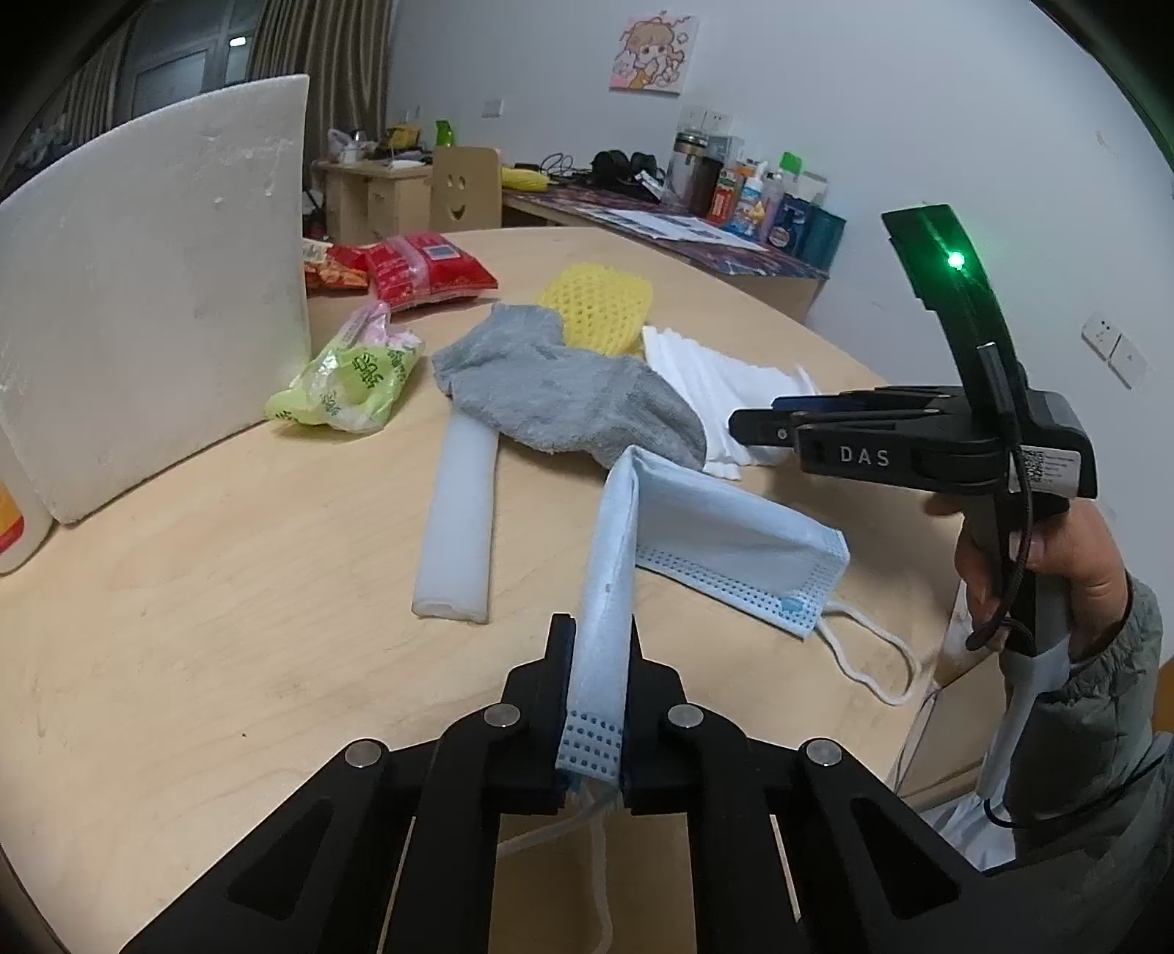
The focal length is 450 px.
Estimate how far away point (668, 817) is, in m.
0.101
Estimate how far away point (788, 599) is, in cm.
14.4
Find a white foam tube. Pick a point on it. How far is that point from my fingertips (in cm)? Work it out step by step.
Where the fingertips would meet: at (589, 628), depth ≈ 13.1 cm
White foam tube: at (454, 555), depth ≈ 14.1 cm
Ahead = object depth − fingertip depth = 14.1 − 13.1 = 1.0 cm
Right of the fingertips ≈ -4.4 cm
Down from the fingertips ≈ -2.0 cm
Straight-line distance = √(ahead² + right² + down²) = √(1.0² + (-4.4)² + (-2.0)²) = 4.9 cm
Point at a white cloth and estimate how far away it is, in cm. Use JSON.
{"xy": [715, 382], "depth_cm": 25.7}
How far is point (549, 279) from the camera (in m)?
0.359
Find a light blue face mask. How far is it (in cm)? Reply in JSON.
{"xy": [748, 551], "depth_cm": 13.8}
